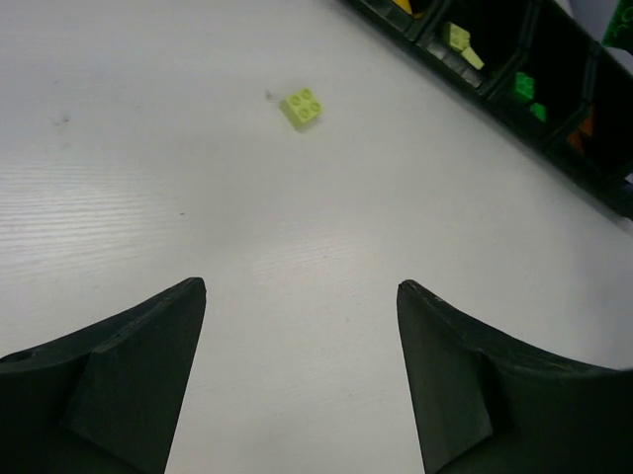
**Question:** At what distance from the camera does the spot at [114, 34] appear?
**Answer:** The depth is 35.2 centimetres.

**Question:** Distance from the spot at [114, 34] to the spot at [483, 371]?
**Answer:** roughly 41.4 centimetres

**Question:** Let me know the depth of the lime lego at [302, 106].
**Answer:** Roughly 39.7 centimetres from the viewpoint.

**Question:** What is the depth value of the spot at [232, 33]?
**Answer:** It's about 40.2 centimetres away.

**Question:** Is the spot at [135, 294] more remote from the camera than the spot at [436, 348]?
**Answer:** yes

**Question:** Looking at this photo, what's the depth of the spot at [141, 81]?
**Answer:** About 35.4 centimetres from the camera.

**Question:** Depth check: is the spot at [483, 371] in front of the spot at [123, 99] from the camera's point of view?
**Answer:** yes

